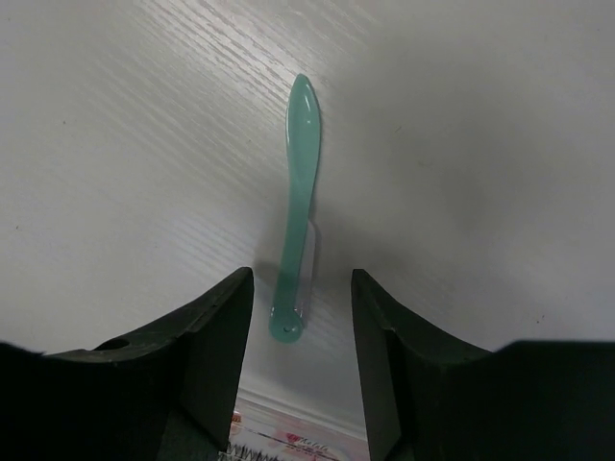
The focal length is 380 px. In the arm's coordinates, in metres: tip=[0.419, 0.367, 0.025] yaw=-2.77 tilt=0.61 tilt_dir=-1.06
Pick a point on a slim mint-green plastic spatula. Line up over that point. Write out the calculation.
Slim mint-green plastic spatula: at (302, 112)
Where the gripper would land: (302, 273)
Gap right in the picture ≈ 0.001 m
Gap up in the picture ≈ 0.062 m
Picture right, in the arm's axes = (cos(yaw), sin(yaw)) = (cos(-2.77), sin(-2.77)) = (-0.932, -0.363)
Picture up, in the arm's axes = (-sin(yaw), cos(yaw)) = (0.363, -0.932)
Move = gap right × picture right + gap up × picture up = 0.001 × (-0.932, -0.363) + 0.062 × (0.363, -0.932) = (0.022, -0.058) m
New position = tip + move = (0.419, 0.367) + (0.022, -0.058) = (0.441, 0.309) m
Distance to move = √(0.022² + (-0.058)²) = 0.062 m
Lined up before moving (within 0.02 m)? 0.062 ≥ 0.02, so no
